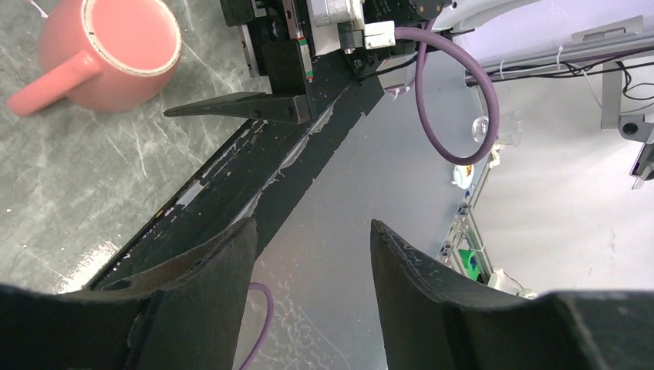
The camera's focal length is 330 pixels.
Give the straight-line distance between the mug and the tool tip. 17.2 cm
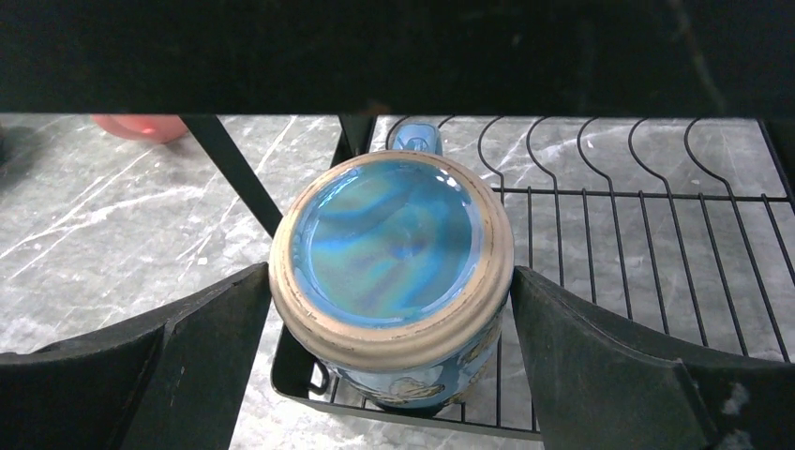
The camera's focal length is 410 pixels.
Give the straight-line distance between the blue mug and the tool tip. 2.0 cm
